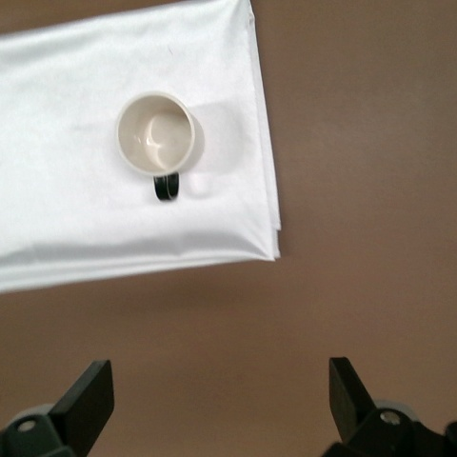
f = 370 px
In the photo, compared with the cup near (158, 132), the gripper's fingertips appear lower.
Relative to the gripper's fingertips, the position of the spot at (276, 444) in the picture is lower.
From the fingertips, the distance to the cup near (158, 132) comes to 410 millimeters.
